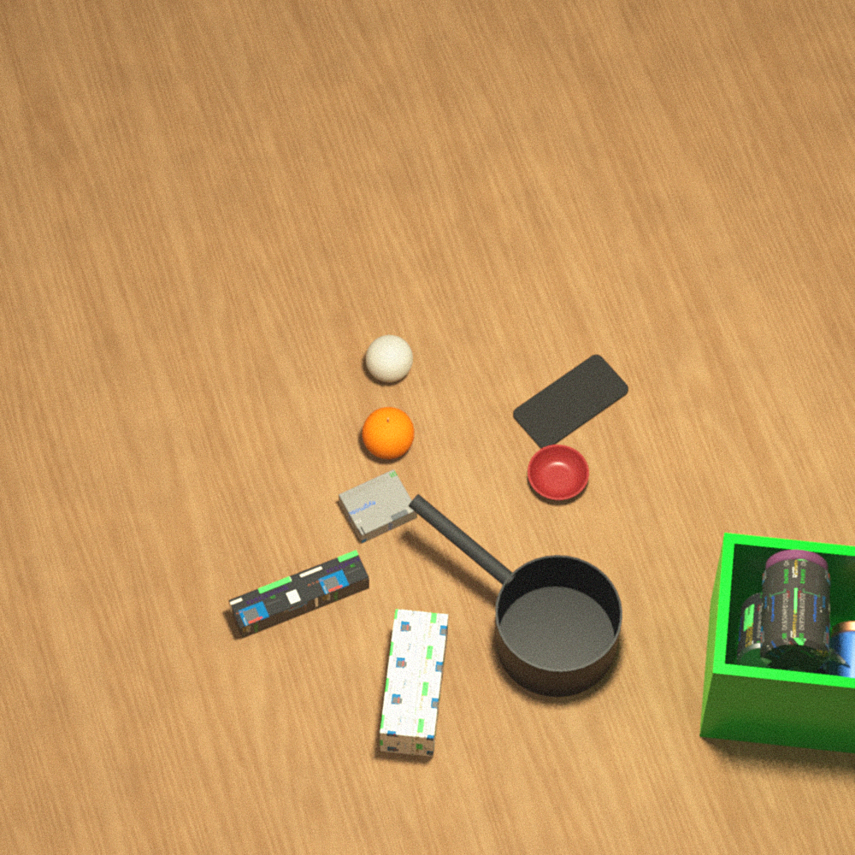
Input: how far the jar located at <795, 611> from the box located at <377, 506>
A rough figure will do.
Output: 0.6 meters
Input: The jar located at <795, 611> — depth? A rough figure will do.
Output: 4.2 meters
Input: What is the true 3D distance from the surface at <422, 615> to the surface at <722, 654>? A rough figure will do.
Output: 0.4 meters
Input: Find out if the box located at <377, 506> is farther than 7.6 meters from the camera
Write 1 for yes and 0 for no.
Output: 0
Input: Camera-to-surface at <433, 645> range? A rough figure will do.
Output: 4.3 meters
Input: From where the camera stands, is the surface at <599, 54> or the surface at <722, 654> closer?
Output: the surface at <722, 654>
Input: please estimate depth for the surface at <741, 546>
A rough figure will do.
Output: 4.2 meters
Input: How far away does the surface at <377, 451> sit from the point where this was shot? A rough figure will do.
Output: 4.5 meters
